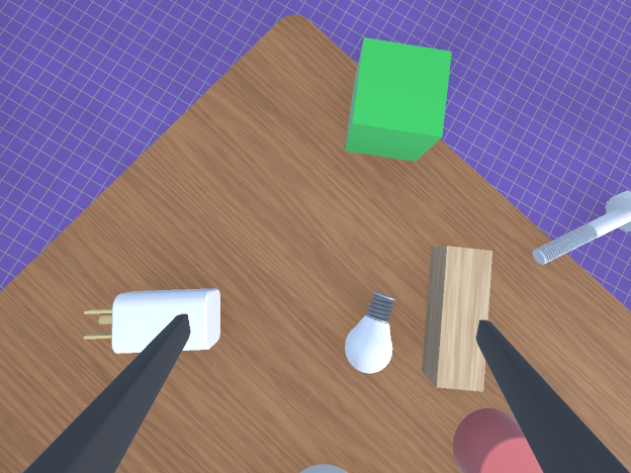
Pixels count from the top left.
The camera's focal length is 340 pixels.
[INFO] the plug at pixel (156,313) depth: 7in
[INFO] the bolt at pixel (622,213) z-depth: 8in
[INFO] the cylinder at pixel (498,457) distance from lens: 7in
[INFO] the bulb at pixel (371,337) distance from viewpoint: 7in
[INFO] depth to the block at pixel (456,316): 7in
